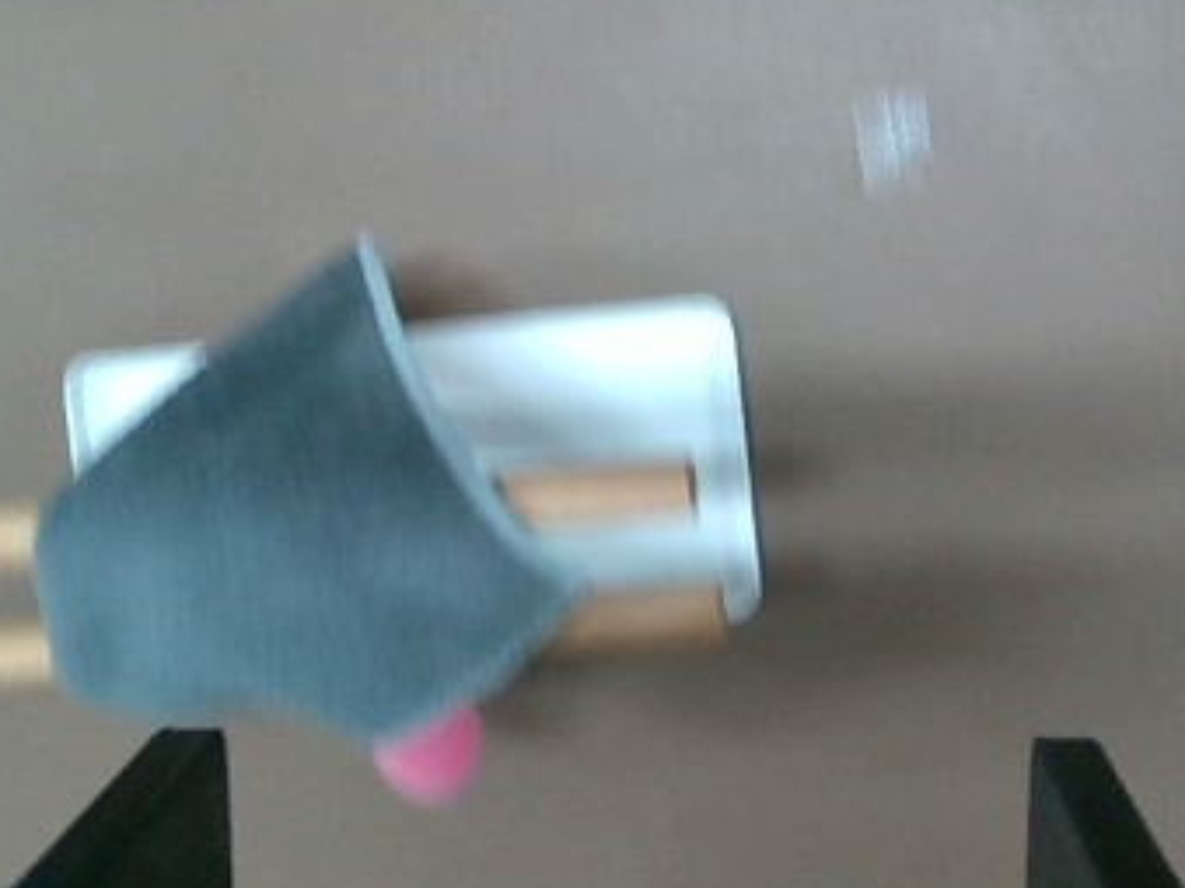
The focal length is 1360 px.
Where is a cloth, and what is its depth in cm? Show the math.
Location: (295, 547)
Edges: (171, 394), (386, 738)
Size in the image = √((386 - 171)² + (738 - 394)²) = 406 px
True size ≈ 10.6 cm
Depth = focal length × true size / size in the image = 1360 × 10.6 / 406 = 35.5 cm
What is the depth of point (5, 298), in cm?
48.9
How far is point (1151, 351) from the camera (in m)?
0.448
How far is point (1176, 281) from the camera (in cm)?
44.6
